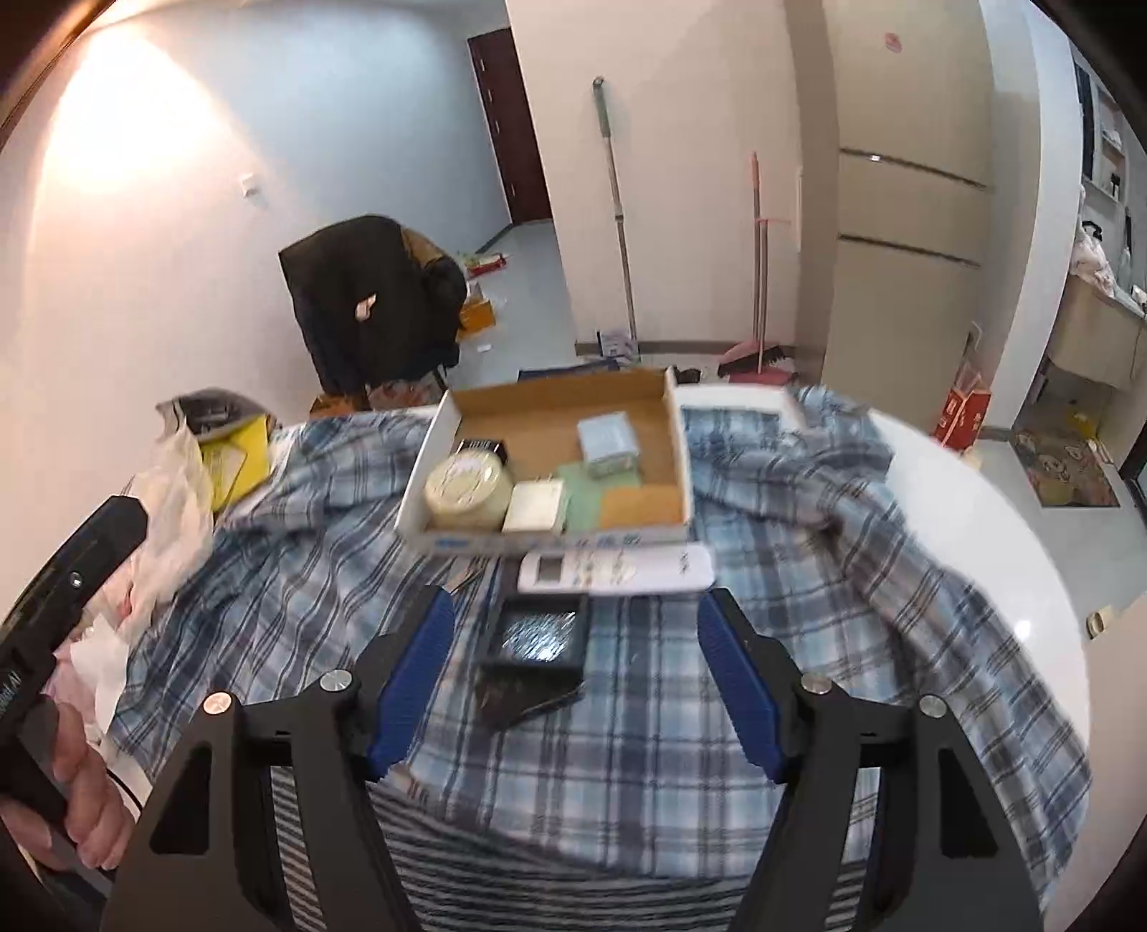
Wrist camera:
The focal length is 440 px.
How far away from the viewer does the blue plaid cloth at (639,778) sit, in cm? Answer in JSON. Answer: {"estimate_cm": 22.5}
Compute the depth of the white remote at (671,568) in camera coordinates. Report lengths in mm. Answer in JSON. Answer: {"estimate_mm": 311}
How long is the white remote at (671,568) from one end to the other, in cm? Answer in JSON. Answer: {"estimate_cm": 14.6}
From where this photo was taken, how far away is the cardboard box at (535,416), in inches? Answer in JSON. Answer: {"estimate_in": 18.4}
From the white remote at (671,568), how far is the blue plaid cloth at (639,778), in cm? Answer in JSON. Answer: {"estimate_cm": 15.1}
